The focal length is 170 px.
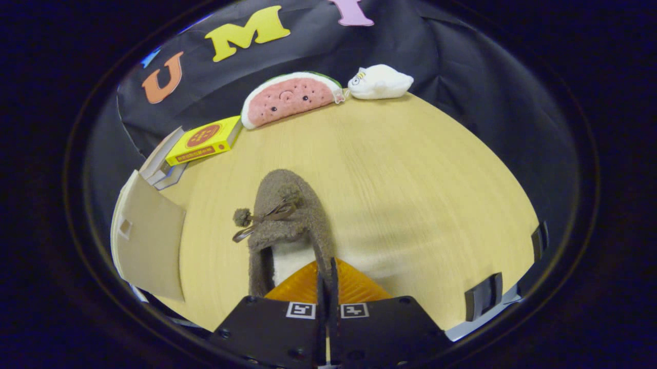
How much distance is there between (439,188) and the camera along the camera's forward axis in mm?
206

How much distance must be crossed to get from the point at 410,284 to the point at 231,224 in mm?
272

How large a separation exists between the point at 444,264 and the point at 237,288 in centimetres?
26.7

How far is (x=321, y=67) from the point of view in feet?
1.76

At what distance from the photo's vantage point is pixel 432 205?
7.58 inches

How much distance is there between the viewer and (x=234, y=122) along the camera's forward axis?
430 mm

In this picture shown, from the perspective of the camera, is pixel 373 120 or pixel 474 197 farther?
pixel 373 120

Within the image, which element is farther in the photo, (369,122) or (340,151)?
(369,122)

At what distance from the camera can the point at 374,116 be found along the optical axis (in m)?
0.37

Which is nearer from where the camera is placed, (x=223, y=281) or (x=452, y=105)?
(x=223, y=281)

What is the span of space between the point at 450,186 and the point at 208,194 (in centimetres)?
46.0

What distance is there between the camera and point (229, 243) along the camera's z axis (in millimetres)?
205

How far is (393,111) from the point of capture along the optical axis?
0.37 meters

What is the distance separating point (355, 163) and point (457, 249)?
0.705 feet

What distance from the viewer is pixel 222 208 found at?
0.25 metres

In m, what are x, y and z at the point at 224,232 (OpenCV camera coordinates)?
(-0.179, 0.086, 0.219)

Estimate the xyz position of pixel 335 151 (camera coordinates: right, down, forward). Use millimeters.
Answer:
(4, -76, 298)

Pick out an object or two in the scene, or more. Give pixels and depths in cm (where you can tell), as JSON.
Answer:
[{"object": "white plush", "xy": [380, 82], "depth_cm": 35.2}, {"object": "yellow carton", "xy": [205, 139], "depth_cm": 37.4}, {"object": "wooden table", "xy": [410, 195], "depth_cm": 21.0}, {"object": "watermelon plush", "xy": [290, 97], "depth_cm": 37.4}, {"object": "brown fuzzy shoe", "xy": [287, 215]}]
